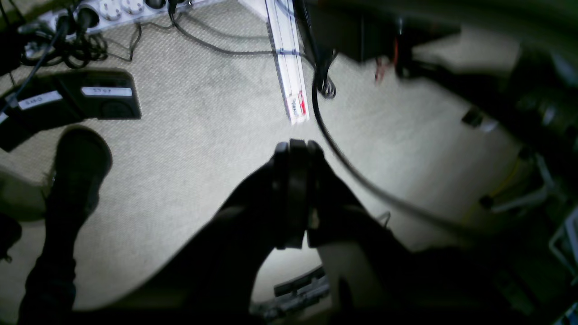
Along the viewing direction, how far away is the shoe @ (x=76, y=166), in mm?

Roughly 732 mm.

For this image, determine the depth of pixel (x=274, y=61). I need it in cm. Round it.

Roughly 80 cm.

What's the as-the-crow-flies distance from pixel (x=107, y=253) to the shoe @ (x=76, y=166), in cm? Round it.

Roughly 54 cm.

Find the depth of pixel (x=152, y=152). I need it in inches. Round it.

Roughly 34 in.

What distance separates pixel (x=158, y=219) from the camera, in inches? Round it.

Roughly 41 in.

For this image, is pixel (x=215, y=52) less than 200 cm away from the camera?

Yes.

